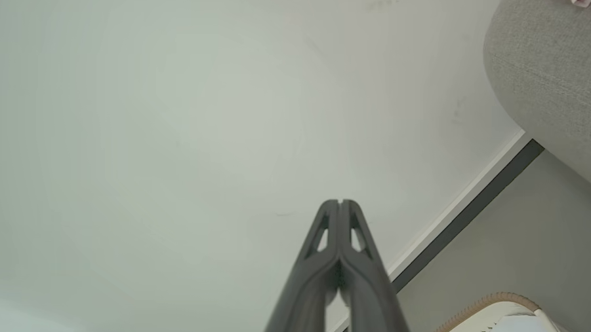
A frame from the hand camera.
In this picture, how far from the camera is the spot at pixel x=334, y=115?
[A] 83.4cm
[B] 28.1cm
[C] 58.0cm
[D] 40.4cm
C
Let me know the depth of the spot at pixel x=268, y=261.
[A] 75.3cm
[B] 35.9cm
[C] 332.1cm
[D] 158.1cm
A
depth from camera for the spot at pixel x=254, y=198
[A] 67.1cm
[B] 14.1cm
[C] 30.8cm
A
